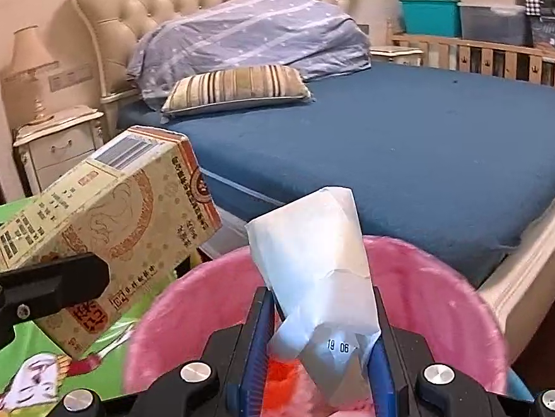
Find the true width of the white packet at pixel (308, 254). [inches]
It measures about 1.0 inches.
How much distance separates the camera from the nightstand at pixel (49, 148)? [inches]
The depth is 56.7 inches.
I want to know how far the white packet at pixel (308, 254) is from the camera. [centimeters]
The white packet at pixel (308, 254) sits about 11.1 centimeters away.
